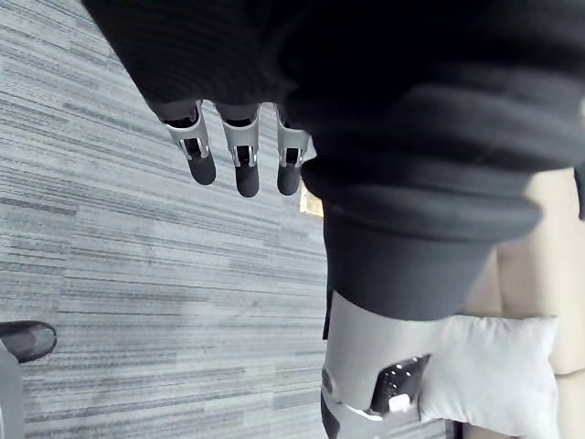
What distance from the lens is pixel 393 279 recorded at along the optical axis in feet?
0.211

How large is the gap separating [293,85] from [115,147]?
0.635 metres

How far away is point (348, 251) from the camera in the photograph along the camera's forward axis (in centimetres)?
6.6

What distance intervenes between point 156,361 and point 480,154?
2.194 ft

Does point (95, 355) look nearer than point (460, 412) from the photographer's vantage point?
Yes

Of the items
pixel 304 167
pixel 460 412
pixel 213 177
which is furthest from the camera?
pixel 460 412

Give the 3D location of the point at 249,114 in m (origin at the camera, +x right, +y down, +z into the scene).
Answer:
(-0.023, -0.051, 0.124)

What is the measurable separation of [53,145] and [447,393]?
137.3cm

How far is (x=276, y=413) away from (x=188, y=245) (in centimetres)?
46.8

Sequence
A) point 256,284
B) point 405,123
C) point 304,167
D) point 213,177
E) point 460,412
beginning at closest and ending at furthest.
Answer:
point 405,123 → point 304,167 → point 213,177 → point 256,284 → point 460,412

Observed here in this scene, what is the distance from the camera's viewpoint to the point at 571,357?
934 millimetres

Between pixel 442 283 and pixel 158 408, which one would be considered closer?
pixel 442 283

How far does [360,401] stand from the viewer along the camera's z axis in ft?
0.273

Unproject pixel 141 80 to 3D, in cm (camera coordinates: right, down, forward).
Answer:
(-4.3, -4.0, 7.5)

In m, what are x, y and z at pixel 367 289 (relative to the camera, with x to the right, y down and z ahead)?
(0.017, 0.015, 0.068)

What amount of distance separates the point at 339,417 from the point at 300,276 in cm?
68.9

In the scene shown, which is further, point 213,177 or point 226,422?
point 226,422

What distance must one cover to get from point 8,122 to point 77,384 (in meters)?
0.479

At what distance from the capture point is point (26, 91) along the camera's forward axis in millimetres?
499

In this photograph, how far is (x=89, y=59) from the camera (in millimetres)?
555

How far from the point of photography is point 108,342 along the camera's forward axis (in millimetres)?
523

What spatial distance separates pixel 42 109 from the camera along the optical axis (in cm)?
50.8

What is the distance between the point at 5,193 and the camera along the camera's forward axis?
465 millimetres
